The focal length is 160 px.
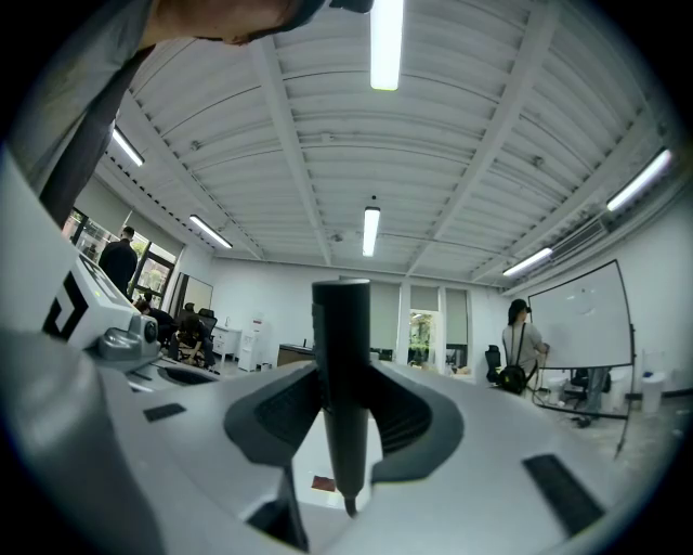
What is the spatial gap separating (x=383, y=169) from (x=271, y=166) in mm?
1374

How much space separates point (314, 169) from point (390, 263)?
8.856 feet

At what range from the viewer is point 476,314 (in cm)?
347.8

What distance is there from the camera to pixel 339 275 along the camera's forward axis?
398.8 centimetres

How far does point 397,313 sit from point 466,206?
269.7 cm

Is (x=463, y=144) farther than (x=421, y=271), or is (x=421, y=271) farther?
(x=421, y=271)

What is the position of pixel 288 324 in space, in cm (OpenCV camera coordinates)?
(-136.4, 104.9, 360.6)

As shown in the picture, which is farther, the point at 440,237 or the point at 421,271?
the point at 421,271

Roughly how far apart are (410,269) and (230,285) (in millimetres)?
4698

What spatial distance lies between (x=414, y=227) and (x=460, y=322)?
9.298 ft

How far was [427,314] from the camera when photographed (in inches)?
146.70

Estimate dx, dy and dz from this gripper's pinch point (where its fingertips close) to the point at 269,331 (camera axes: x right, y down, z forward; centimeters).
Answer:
(-184.0, 116.7, 344.9)

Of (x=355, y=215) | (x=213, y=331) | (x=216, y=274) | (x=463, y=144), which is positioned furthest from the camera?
(x=216, y=274)

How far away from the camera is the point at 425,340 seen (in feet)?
11.661

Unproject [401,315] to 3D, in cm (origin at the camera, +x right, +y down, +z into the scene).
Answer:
(126.7, 86.0, 369.7)

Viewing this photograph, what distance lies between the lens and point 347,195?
82.37 inches

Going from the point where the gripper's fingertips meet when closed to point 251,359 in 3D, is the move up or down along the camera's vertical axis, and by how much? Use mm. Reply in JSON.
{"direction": "down", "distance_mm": 1642}

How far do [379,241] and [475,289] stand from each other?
3.058 metres

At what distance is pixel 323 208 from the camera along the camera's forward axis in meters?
2.382

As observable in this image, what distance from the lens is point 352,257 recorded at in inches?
149.36

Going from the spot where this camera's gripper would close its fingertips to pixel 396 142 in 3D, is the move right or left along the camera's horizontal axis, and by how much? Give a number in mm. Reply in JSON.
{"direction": "right", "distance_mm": 496}

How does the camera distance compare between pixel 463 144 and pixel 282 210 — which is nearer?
pixel 463 144

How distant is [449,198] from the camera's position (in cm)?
180.8

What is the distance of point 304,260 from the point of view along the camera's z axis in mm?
3928

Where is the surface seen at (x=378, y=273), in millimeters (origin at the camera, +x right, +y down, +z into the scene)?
(775, -143, 4025)

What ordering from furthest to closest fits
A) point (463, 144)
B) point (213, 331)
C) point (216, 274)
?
point (216, 274), point (213, 331), point (463, 144)

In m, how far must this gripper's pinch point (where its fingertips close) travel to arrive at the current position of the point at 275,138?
2.135
